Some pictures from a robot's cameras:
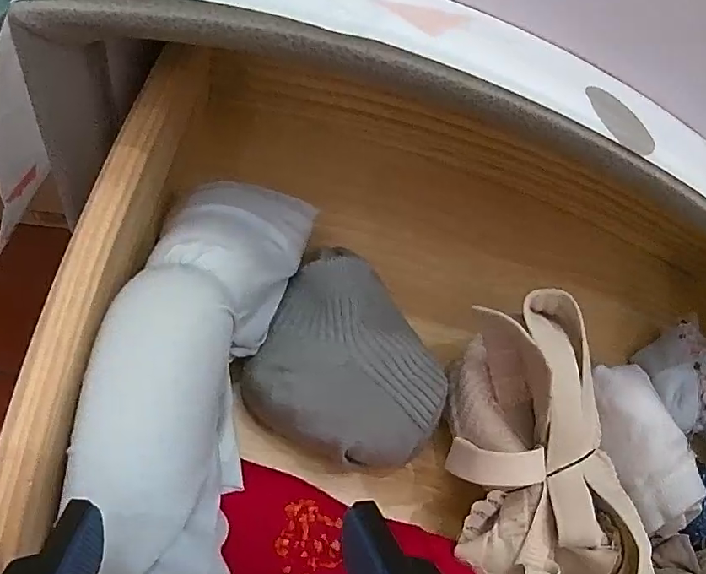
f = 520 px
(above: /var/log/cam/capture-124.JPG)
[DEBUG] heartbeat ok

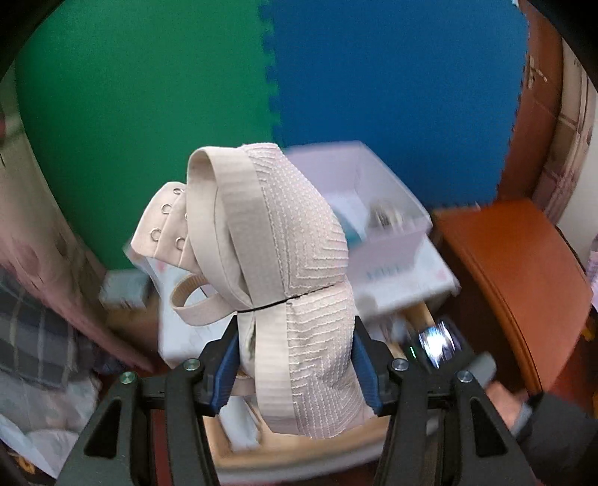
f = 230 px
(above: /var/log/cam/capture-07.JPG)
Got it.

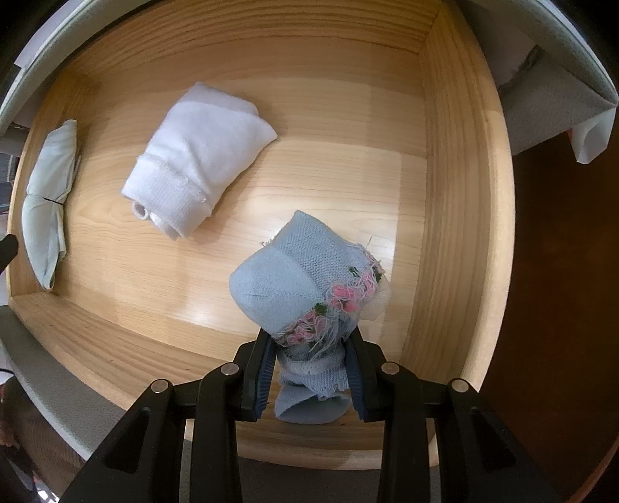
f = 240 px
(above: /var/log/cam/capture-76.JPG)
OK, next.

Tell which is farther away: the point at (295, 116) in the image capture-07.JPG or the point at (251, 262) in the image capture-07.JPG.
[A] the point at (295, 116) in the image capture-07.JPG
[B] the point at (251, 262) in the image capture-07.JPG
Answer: [A]
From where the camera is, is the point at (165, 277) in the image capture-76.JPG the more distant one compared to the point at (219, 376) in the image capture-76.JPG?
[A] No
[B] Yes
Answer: [B]
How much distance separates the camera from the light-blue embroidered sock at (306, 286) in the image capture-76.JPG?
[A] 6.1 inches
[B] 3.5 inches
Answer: [B]
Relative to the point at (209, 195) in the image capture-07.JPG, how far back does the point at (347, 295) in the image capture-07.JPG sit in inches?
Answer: 0.8 inches.
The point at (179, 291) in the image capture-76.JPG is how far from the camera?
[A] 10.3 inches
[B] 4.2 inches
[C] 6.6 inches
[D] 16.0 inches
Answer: [C]
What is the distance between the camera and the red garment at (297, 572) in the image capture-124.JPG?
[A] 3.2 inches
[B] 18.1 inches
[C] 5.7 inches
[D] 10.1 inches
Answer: [C]
